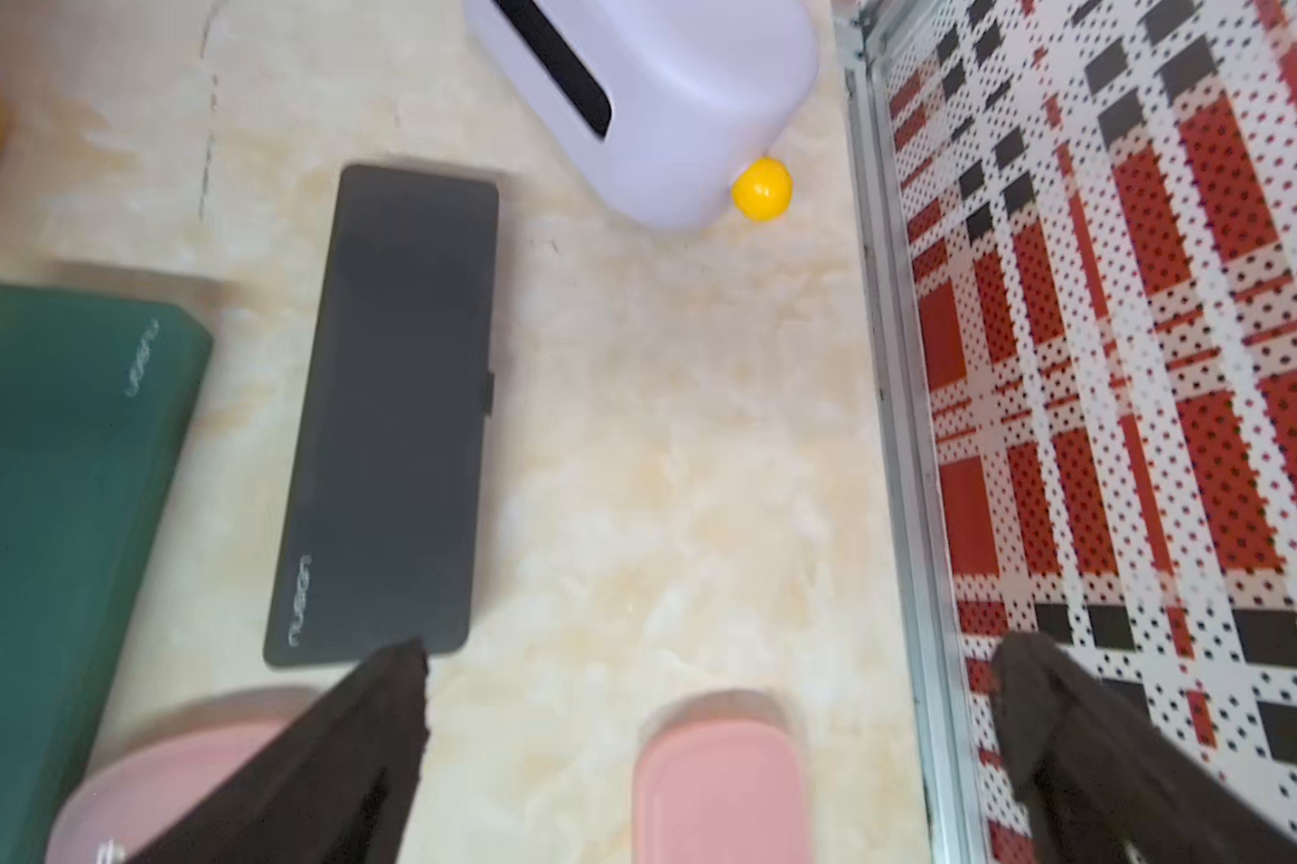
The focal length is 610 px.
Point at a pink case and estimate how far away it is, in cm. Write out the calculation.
Position in the image: (719, 797)
Opposite edges: (634, 806), (805, 806)
Apparent span = 805 - 634 = 171 px
True span: about 7.6 cm
Depth = focal length * true span / apparent span = 610 * 7.6 / 171 = 27.1 cm
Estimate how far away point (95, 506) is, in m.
0.214
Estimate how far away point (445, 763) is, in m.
0.242
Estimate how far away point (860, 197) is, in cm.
43.0
